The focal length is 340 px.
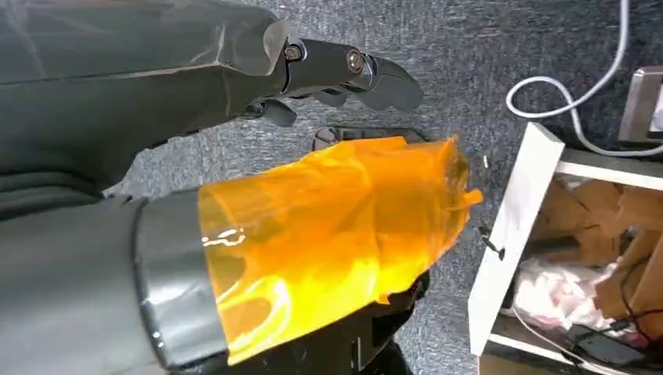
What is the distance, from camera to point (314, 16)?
555 mm

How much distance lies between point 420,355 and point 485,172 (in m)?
0.421

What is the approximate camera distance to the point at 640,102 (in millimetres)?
440

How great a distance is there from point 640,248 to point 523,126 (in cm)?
21.7

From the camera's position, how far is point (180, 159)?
2.515 feet

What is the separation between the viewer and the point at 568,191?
491 millimetres

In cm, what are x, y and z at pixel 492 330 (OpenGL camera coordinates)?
(25.7, -22.3, -53.3)

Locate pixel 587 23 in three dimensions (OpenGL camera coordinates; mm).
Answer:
(331, 214, -433)

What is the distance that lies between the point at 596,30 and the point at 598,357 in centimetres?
44.8

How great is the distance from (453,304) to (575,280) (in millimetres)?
232

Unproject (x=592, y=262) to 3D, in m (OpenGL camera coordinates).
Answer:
(0.386, -0.108, -0.496)

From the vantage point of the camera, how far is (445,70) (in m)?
0.513

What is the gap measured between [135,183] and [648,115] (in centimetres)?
99.5

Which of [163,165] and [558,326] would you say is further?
[163,165]

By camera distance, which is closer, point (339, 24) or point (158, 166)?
point (339, 24)

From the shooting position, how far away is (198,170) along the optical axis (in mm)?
759

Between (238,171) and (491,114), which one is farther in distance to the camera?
(238,171)

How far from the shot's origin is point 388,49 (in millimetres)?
532

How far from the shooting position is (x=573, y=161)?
41.1 centimetres

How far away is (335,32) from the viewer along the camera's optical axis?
552 mm

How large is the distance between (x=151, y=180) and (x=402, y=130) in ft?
2.027
